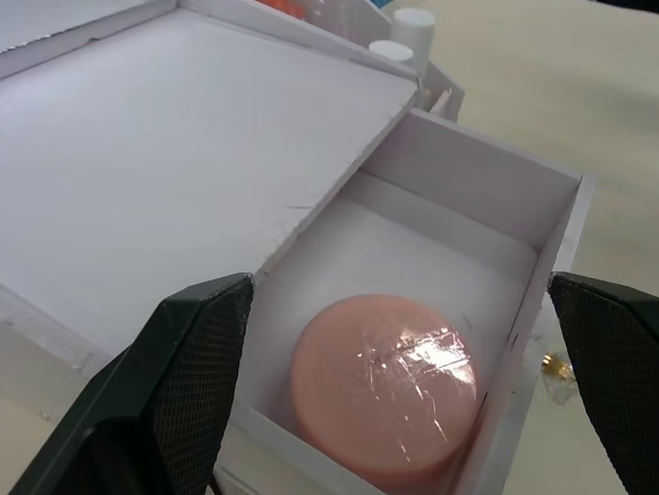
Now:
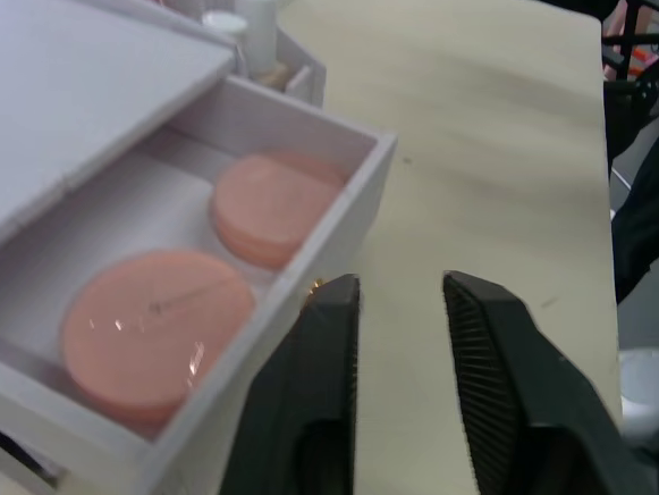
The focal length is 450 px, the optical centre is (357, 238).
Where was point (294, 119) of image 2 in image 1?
[479, 156]
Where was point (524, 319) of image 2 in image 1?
on the gripper
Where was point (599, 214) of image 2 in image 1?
out of view
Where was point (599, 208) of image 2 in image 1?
out of view
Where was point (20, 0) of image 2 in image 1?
[209, 36]
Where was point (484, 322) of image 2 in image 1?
on the gripper
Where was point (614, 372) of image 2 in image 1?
out of view
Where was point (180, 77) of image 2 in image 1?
[376, 113]
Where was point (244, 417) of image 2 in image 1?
on the gripper
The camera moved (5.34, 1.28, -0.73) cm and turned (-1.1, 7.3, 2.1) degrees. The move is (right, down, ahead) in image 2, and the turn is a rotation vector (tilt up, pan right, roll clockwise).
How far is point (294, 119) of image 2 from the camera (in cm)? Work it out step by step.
In image 1: (479, 156)
Lens distortion: small
Without the rotation = (479, 156) rotated by (1.1, -7.3, -2.1) degrees = (416, 146)
Parallax in x = 416 − 294 = 122 px
Pixels from centre = 416 − 357 = 59 px
Depth = (focal length × move right − pixels from centre × move ahead) / parallax = (450 × 5.34 − 59 × (-0.73)) / 122 = (2403 − (-43.07)) / 122 = 2446.07 / 122 = 20.0 cm
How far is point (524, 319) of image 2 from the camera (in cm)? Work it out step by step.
In image 1: it moves with the camera, so can't triangulate
Depth ≈ 7.3 cm
